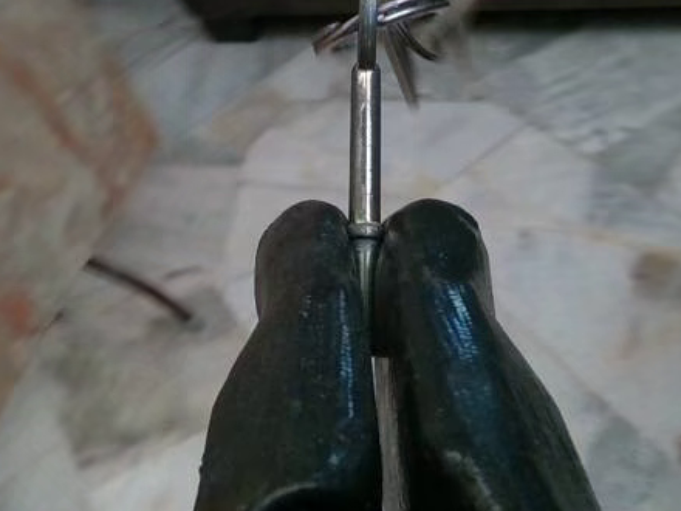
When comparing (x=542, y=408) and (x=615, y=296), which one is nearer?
(x=542, y=408)

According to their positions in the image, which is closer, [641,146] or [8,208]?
[8,208]

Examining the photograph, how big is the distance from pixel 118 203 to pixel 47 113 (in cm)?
16.7

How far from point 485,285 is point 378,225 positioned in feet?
0.08

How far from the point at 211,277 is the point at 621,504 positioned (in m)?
0.68

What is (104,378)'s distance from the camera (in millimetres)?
1000

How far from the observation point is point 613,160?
1072mm

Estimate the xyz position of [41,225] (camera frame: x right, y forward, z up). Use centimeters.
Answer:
(-37.9, 78.1, 3.8)

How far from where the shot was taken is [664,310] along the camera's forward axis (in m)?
0.91

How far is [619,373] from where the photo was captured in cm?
87.0

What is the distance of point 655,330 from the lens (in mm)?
894

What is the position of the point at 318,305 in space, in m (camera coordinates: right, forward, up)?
(-0.003, 0.071, -0.006)

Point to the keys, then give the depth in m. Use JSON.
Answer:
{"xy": [398, 13], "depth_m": 0.112}

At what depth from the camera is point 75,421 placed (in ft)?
3.15

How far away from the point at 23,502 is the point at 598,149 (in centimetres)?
106.2

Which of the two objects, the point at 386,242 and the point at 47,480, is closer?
the point at 386,242

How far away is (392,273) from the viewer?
87mm

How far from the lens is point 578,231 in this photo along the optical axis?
1001 mm
